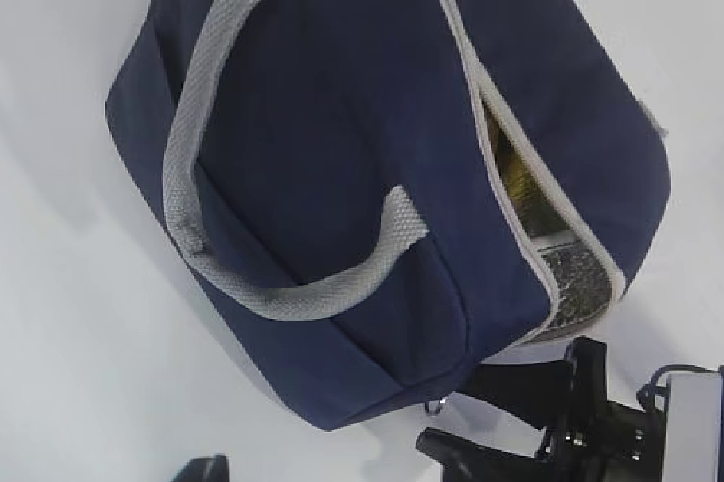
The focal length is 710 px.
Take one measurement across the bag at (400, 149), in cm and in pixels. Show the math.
Real size ~ 21.4 cm
Edge pixels: (182, 255), (603, 51)
Apparent size = sqrt((603 - 182)**2 + (255 - 51)**2) = 468 px
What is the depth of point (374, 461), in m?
0.453
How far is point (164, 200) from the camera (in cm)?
30.1
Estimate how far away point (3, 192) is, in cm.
40.1
